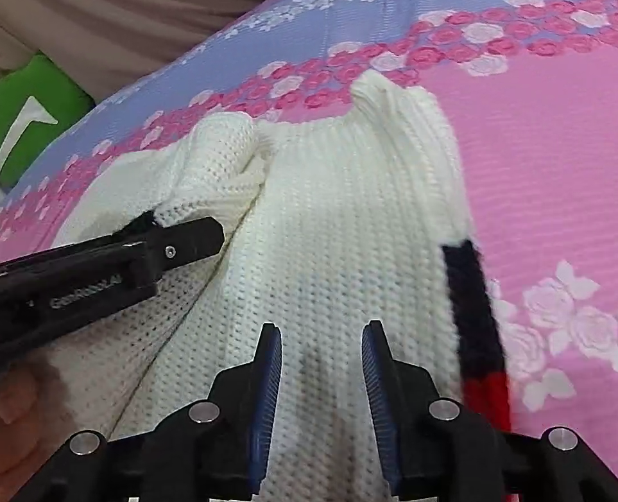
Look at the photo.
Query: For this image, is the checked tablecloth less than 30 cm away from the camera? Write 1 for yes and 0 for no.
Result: Not found
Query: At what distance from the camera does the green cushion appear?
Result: 72.0 cm
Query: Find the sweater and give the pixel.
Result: (336, 225)
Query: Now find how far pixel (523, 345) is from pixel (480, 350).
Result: 4.8 cm
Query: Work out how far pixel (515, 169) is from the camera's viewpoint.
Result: 19.4 cm
